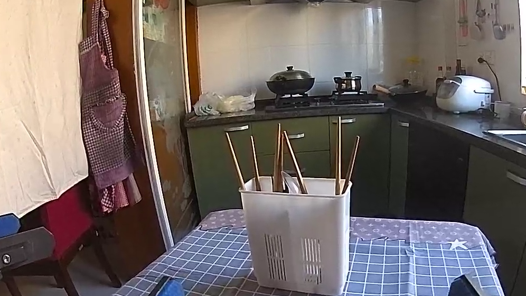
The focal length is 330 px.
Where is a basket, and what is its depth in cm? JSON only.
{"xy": [298, 235], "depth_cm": 42.1}
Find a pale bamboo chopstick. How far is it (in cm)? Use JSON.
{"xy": [301, 180], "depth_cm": 45.0}
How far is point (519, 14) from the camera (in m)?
1.276
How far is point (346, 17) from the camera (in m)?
2.220
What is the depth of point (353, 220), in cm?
67.7
